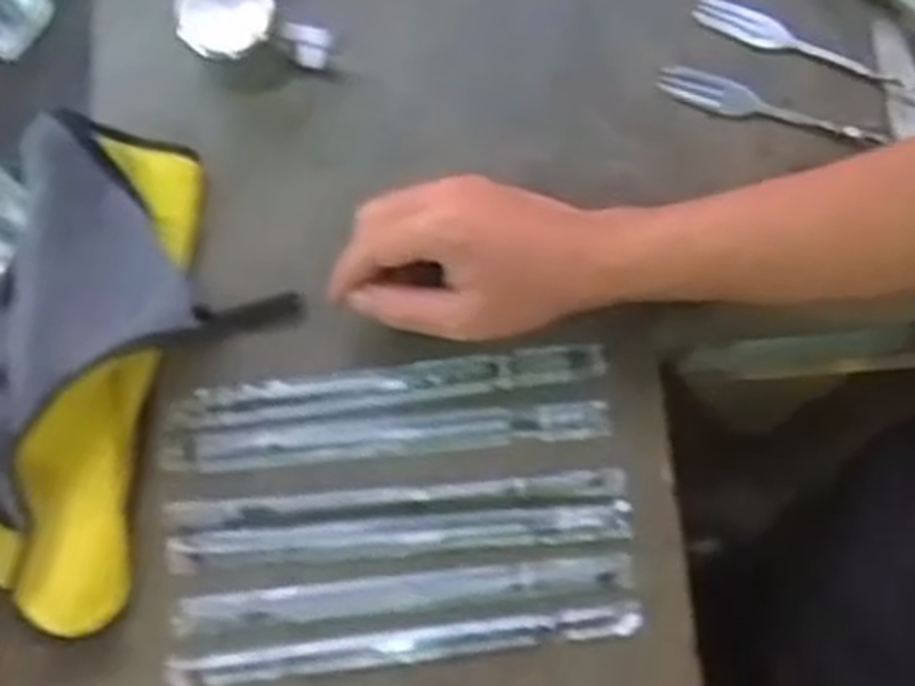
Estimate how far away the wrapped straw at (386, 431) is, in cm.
57.7
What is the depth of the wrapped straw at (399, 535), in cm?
56.1
